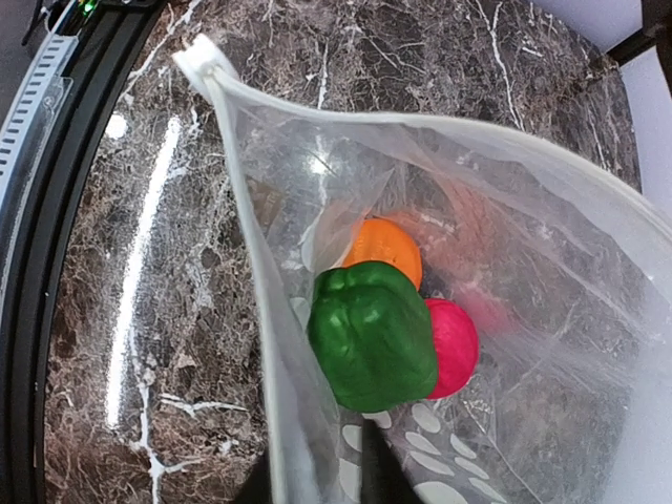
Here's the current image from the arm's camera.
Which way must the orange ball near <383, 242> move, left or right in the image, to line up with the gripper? left
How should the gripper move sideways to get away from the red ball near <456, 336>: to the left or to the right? left
